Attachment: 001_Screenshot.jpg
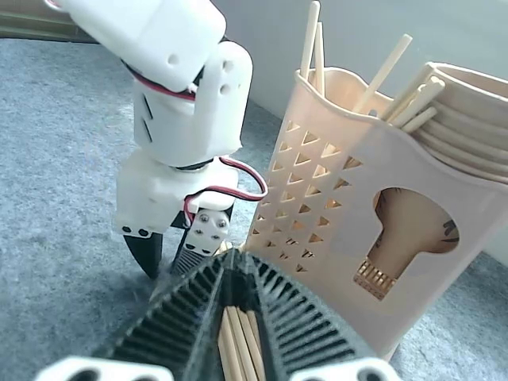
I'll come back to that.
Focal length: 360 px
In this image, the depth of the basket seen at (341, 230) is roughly 9.1 in.
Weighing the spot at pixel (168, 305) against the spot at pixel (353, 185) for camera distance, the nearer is the spot at pixel (168, 305).
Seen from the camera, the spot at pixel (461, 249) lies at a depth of 7.5 in.
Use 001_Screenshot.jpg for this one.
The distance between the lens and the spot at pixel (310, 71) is 9.2 in.
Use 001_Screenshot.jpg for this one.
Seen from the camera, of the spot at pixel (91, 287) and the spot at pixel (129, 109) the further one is the spot at pixel (129, 109).
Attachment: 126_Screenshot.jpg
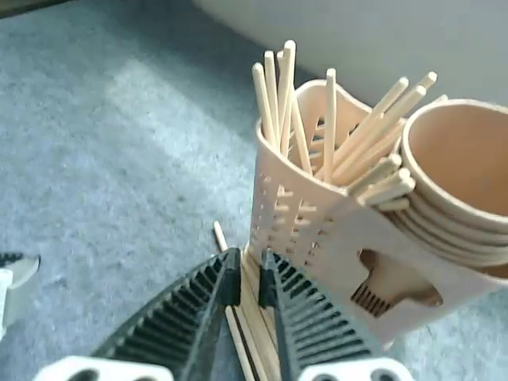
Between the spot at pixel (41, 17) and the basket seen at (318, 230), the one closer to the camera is the basket seen at (318, 230).
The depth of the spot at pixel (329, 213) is 7.6 in.
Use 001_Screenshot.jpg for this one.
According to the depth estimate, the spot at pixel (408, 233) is 8.3 in from the camera.
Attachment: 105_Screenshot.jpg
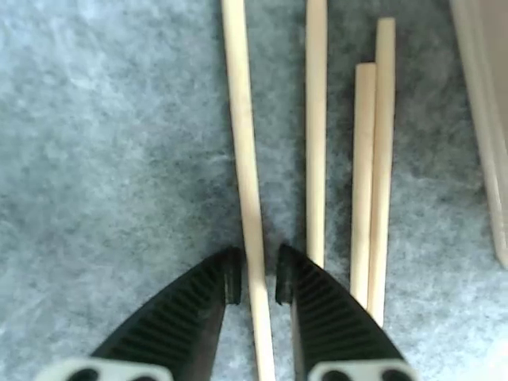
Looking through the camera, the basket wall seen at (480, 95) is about 4.1 in away.
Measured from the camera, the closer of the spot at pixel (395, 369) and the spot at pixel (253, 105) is the spot at pixel (395, 369).
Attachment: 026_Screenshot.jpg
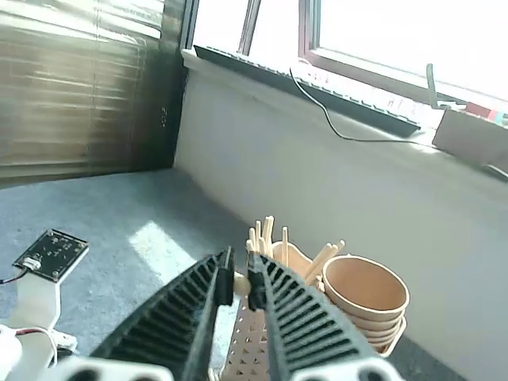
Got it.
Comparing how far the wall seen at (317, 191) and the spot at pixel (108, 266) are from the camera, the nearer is the spot at pixel (108, 266).
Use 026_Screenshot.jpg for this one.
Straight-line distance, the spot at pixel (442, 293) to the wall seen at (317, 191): 9.5 in.
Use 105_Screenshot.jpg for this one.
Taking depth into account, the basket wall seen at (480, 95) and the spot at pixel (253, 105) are 2.6 in apart.
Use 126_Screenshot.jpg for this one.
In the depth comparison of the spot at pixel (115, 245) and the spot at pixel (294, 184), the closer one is the spot at pixel (294, 184).
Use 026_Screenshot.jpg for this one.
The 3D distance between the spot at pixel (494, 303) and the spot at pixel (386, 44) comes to 23.9 in.
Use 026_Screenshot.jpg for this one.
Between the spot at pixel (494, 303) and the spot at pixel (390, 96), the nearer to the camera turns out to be the spot at pixel (494, 303).
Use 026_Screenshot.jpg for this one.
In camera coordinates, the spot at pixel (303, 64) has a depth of 38.1 in.
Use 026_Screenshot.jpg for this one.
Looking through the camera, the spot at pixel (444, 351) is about 20.2 in away.
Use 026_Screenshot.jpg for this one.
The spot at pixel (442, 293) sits 19.7 in from the camera.
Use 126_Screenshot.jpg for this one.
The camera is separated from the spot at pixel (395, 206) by 6.2 in.
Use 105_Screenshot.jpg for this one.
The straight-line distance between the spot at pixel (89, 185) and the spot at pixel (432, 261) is 4.5 in.
